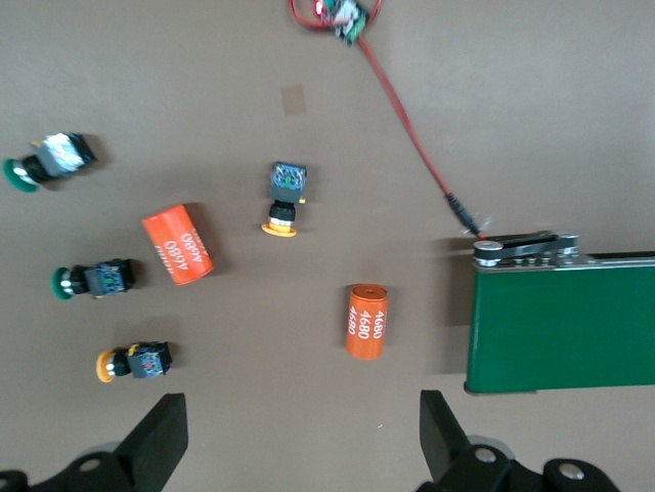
I'd like the distance from the camera to the spot at pixel x=517, y=66.
1) 9.3 centimeters
2) 4.4 centimeters
3) 41.3 centimeters
4) 19.6 centimeters
3

What's the camera depth reading for the spot at pixel x=214, y=250?
1) 47.3 centimeters
2) 85.9 centimeters
1

What's the range from the camera to the spot at pixel x=160, y=103?
1) 41.9 centimeters
2) 26.1 centimeters
1

So how far away from us is the spot at pixel x=534, y=208 in this picture?
1) 74.7 centimeters
2) 28.5 centimeters
3) 121.1 centimeters
4) 46.1 centimeters
4

Report the depth value at the spot at pixel x=526, y=312.
1) 42.6 centimeters
2) 82.3 centimeters
1

Find the depth of the spot at pixel x=544, y=69.
1) 24.5 centimeters
2) 41.5 centimeters
2

What's the depth to the spot at pixel x=40, y=101?
1) 28.3 centimeters
2) 19.3 centimeters
3) 61.1 centimeters
4) 41.6 centimeters
4

